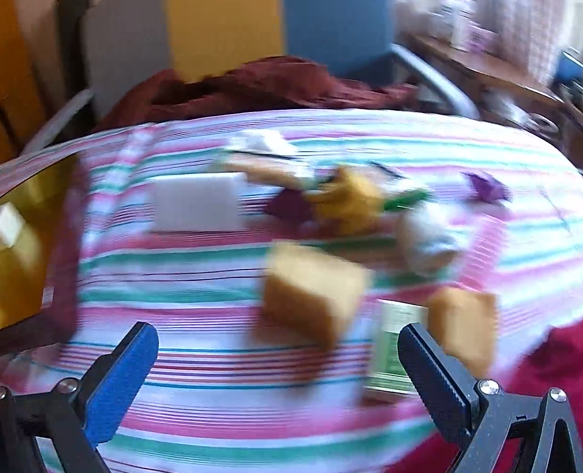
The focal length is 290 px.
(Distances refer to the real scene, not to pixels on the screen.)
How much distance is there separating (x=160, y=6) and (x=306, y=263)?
3.307ft

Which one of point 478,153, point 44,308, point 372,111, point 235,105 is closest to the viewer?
point 44,308

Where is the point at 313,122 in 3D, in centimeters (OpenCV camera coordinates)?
(3.6, -18.0, 43.0)

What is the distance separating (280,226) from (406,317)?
0.505 feet

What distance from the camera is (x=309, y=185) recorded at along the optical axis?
27.1 cm

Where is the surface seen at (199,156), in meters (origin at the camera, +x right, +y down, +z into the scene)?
(-0.127, -0.112, 0.378)

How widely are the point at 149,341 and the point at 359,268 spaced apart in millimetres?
154

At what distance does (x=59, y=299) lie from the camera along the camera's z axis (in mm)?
194

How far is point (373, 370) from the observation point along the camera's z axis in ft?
0.565

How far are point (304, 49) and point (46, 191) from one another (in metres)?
0.830

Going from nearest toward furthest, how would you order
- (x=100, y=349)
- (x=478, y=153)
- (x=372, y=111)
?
(x=100, y=349)
(x=478, y=153)
(x=372, y=111)

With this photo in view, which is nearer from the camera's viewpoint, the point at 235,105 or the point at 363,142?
the point at 363,142

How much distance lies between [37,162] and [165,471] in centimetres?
66.1

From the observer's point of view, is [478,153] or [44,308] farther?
[478,153]

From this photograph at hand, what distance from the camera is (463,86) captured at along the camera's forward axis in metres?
0.727

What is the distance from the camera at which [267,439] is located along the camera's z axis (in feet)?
0.544

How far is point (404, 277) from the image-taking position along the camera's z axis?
251mm

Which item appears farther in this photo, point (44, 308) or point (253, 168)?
point (253, 168)

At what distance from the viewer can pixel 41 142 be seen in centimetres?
59.3

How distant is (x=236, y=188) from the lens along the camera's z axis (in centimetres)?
26.7

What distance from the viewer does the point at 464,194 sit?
32.4 centimetres

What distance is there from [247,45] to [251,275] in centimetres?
84.3

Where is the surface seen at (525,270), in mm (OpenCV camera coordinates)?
(267, 37, 247)
